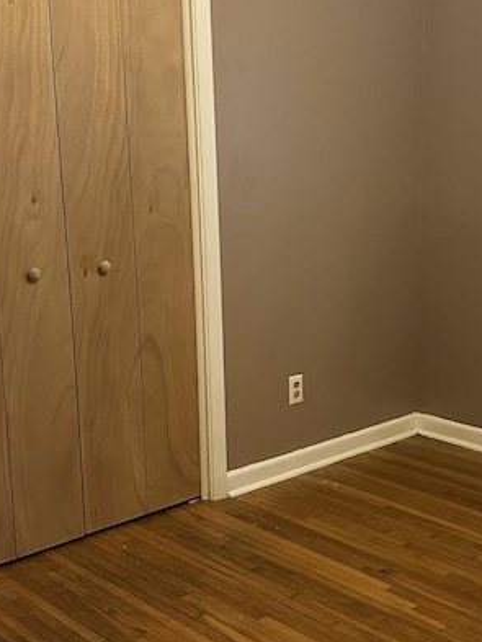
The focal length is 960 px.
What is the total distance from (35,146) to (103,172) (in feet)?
0.83

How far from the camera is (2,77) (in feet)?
9.58

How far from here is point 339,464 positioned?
3927 millimetres

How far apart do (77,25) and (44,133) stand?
1.15 ft

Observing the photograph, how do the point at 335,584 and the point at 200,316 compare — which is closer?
the point at 335,584

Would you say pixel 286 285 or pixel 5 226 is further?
pixel 286 285

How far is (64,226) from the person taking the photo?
3105 mm

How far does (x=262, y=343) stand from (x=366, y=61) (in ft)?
3.97

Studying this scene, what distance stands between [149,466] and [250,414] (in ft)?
1.50

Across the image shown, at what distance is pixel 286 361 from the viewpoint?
3.75 m

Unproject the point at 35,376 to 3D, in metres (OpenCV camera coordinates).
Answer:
(-0.64, 0.18, 3.10)

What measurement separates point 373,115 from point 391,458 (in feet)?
4.66

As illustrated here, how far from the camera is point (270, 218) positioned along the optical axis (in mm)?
3604

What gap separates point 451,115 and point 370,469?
151 centimetres

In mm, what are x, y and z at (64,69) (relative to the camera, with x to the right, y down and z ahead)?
(-534, -769, 3039)

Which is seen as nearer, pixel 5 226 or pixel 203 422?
pixel 5 226

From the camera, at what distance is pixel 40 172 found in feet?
9.93

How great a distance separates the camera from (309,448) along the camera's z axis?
388 cm

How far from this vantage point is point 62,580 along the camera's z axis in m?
3.00

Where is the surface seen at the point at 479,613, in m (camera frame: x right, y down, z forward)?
(0.68, 0.84, 2.66)

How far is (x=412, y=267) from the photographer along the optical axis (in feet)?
13.6
